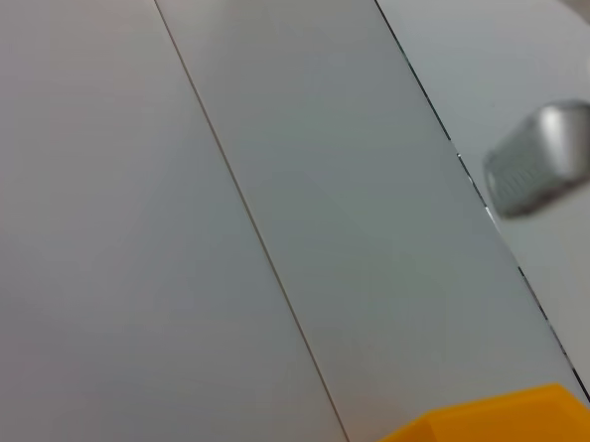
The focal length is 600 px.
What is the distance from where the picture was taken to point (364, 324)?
69.5 centimetres

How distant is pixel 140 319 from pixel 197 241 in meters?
0.105

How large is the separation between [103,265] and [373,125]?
17.80 inches

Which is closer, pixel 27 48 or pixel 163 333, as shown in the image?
pixel 163 333

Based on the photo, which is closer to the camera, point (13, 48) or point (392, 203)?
point (13, 48)

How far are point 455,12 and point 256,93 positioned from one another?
13.74 inches

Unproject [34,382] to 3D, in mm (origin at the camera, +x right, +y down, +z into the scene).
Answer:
(-209, 130, 491)

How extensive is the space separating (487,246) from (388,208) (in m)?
0.179

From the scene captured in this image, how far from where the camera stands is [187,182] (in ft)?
2.138

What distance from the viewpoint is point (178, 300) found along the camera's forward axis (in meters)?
0.586

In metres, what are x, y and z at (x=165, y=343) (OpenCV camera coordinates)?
(-0.120, 0.113, 0.561)

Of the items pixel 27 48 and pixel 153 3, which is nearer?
pixel 27 48

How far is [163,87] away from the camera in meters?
0.689

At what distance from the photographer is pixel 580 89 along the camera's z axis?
0.793 meters

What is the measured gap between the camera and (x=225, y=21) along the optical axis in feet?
2.593

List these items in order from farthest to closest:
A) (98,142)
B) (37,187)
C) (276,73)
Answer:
(276,73) > (98,142) > (37,187)

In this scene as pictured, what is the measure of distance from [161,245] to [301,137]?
0.846 feet

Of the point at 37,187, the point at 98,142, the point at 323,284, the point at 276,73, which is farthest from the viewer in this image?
the point at 276,73

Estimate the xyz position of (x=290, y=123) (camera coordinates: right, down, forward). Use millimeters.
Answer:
(-6, -125, 774)

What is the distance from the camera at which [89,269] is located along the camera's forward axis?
55.4 centimetres

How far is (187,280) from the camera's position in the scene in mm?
601

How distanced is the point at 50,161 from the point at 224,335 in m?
0.236

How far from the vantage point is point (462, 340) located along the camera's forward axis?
2.524 feet
